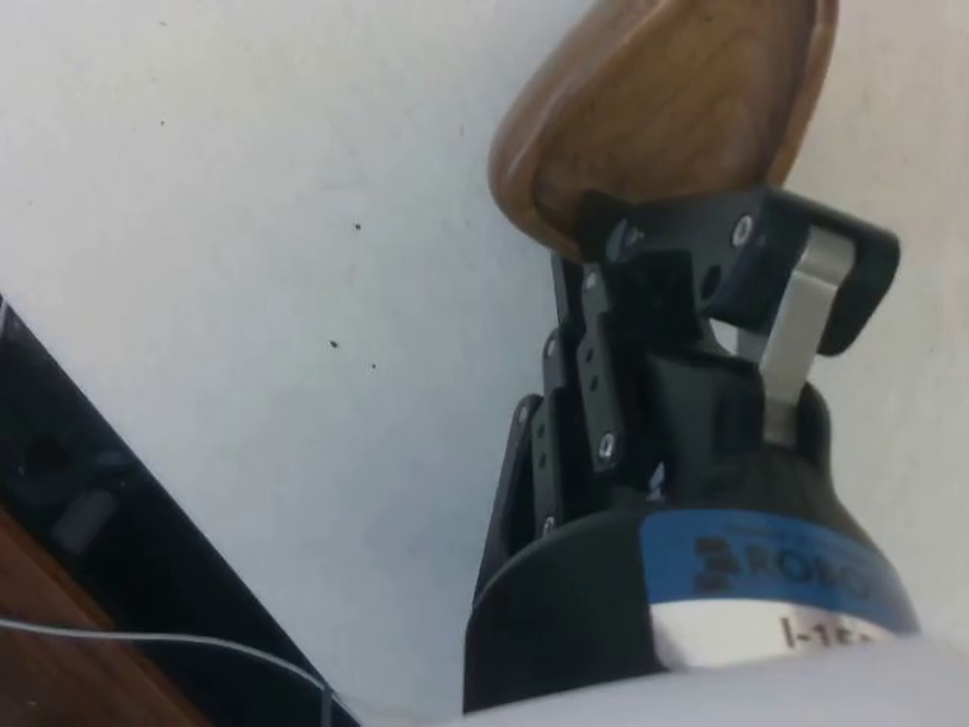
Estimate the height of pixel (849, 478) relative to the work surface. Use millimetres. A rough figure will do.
Approx. 0 millimeters.
